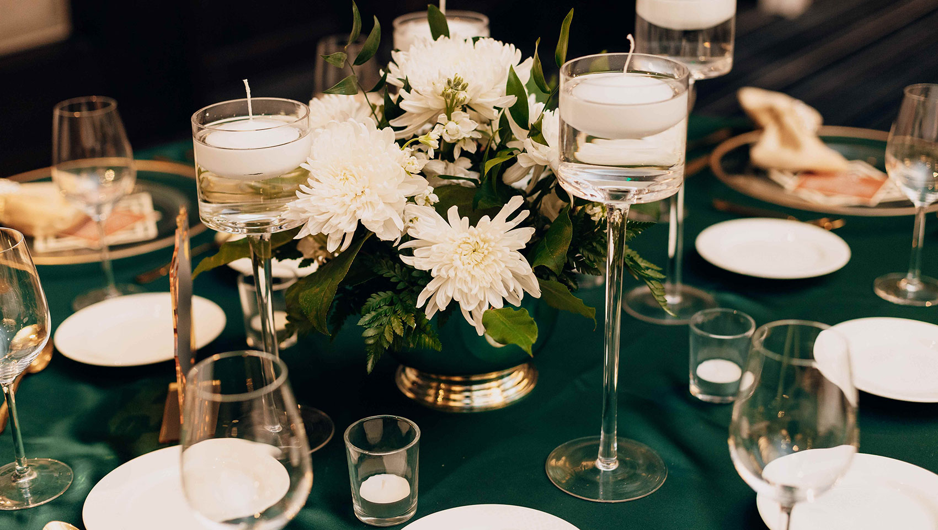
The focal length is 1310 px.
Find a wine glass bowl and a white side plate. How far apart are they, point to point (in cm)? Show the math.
Wine glass bowl: at (794, 412), depth ≈ 75.6 cm
White side plate: at (132, 330), depth ≈ 114.7 cm
Difference in the image plane ≈ 48.4 cm
Depth difference = 114.7 - 75.6 = 39.1 cm
Distance = √(difference in the image plane² + depth difference²) = √(48.4² + 39.1²) = 62.2 cm
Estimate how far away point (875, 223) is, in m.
1.336
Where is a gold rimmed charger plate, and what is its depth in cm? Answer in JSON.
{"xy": [165, 203], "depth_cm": 139.7}
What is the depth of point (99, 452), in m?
0.981
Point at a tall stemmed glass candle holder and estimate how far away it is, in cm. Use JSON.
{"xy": [618, 177], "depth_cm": 85.5}
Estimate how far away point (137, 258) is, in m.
1.307
